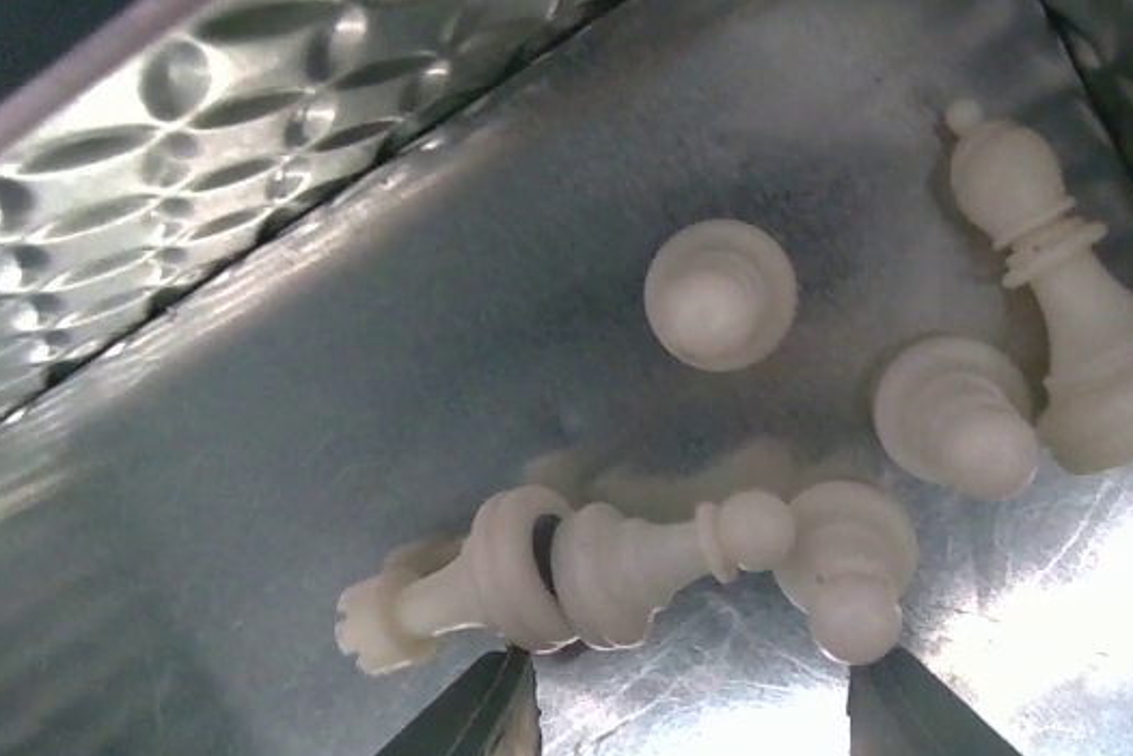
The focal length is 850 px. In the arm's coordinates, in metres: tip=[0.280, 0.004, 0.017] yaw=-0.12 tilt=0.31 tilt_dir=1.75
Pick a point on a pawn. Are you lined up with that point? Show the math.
Pawn: at (622, 569)
Going straight down, the gripper lands at: (698, 665)
Gap right in the picture ≈ -0.006 m
Gap up in the picture ≈ 0.017 m
Picture right, in the arm's axes = (cos(yaw), sin(yaw)) = (cos(-0.12), sin(-0.12)) = (0.993, -0.120)
Picture up, in the arm's axes = (-sin(yaw), cos(yaw)) = (0.120, 0.993)
Move = gap right × picture right + gap up × picture up = -0.006 × (0.993, -0.120) + 0.017 × (0.120, 0.993) = (-0.004, 0.018) m
New position = tip + move = (0.280, 0.004) + (-0.004, 0.018) = (0.276, 0.022) m
Length of the move = √((-0.004)² + 0.018²) = 0.018 m
Lined up (within 0.02 m)? 0.018 < 0.02, so yes
